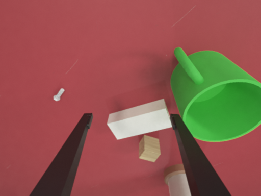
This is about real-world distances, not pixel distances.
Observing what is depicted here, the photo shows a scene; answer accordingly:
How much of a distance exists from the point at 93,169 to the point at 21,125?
0.211 meters

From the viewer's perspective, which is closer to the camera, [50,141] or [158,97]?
[158,97]

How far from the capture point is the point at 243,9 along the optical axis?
0.184 metres

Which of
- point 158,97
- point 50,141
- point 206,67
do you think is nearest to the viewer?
point 206,67

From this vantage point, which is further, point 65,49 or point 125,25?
point 65,49

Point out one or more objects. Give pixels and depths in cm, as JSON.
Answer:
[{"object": "bolt", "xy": [58, 95], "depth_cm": 26.3}, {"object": "mug", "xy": [218, 103], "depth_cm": 23.7}, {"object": "block", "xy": [139, 119], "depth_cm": 26.0}]

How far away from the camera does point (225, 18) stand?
19.0 cm

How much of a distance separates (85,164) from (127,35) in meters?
0.345

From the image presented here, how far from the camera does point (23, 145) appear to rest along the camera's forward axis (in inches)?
14.34

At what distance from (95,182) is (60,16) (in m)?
0.446

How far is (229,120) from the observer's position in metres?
0.207

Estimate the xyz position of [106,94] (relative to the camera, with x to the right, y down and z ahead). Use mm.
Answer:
(-42, -7, 266)

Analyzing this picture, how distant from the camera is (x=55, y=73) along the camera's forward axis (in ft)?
0.811

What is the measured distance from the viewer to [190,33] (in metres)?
0.202

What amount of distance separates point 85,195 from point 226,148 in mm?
462

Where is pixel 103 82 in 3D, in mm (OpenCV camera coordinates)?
(-46, -26, 252)

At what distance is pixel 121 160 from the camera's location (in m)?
0.380

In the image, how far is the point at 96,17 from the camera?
0.197 m
